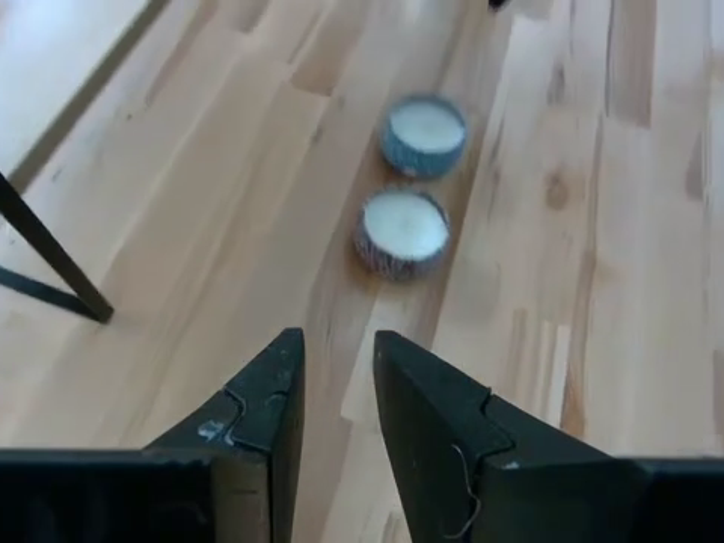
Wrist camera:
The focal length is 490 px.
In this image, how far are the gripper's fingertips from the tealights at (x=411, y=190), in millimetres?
Looks like 263 mm.
